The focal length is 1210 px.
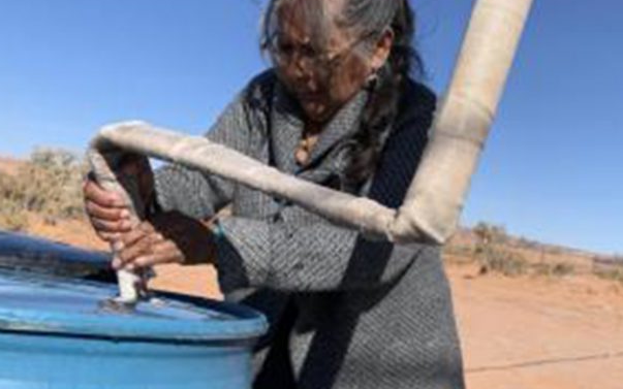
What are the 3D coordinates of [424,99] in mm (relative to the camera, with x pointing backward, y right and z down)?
(-2029, 189, -160)

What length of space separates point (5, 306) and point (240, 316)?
46cm

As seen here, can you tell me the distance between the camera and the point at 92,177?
1764 millimetres

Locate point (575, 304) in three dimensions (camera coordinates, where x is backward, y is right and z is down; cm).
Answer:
(-1762, 386, 161)

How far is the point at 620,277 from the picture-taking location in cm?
2727

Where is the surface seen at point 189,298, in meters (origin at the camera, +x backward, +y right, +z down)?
(-2.07, -0.21, 0.18)

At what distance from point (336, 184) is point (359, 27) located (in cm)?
26

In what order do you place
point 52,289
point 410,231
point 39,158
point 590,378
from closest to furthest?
point 410,231 < point 52,289 < point 590,378 < point 39,158

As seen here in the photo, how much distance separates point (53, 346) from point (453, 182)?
0.55m

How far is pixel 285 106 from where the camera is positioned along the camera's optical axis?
6.90 ft

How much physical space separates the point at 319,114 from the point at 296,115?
0.05 m

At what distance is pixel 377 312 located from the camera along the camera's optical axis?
6.58 feet

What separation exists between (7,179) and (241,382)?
19.8 m

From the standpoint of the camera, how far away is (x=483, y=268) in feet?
72.1

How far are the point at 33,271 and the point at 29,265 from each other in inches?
0.7

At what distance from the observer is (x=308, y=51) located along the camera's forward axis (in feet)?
6.39

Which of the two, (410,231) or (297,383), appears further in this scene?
(297,383)

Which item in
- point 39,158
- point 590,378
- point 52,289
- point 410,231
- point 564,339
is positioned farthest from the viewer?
point 39,158

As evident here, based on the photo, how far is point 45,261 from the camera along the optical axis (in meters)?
2.22

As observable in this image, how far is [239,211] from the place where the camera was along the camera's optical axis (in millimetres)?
2119

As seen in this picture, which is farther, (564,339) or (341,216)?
(564,339)

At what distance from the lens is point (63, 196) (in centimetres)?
2104

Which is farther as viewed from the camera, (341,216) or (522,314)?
(522,314)
